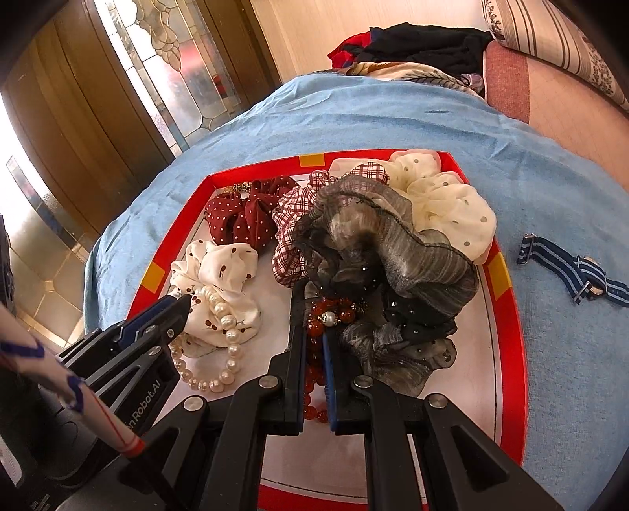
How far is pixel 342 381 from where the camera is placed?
0.080m

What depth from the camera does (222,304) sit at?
5.48 inches

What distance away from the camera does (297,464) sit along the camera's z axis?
9.8cm

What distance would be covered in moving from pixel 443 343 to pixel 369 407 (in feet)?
0.164

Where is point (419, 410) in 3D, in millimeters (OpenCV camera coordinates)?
(36, 46, 65)

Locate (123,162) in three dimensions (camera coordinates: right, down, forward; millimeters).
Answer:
(-620, -362, 560)

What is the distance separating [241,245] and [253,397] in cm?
11.0

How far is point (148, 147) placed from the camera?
608mm

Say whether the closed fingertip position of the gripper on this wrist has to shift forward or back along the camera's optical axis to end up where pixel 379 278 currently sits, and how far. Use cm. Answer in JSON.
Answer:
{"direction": "back", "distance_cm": 2.2}

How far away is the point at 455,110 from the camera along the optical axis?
296mm

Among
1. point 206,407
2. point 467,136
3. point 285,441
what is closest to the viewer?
point 206,407

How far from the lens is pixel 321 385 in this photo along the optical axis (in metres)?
0.113

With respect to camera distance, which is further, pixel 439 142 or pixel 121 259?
pixel 121 259

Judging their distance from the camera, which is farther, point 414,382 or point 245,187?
point 245,187

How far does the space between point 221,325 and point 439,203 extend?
155 millimetres

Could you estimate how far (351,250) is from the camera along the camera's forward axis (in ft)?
0.318

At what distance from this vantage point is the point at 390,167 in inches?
6.70

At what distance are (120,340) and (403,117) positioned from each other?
1.404 ft

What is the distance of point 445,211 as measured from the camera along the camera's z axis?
0.127m

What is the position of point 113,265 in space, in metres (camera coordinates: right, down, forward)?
(-0.294, -0.010, 0.272)

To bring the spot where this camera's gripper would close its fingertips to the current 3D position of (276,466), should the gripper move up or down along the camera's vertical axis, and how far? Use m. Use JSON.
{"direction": "down", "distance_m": 0.070}

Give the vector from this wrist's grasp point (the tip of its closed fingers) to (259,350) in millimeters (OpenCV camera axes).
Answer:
(-33, 12, 12)

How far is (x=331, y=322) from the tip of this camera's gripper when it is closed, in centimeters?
1.9

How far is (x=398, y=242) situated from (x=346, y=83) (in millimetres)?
540

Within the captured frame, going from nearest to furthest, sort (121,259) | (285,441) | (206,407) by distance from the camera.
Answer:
(206,407), (285,441), (121,259)

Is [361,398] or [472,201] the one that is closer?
[361,398]

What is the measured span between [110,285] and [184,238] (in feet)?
0.521
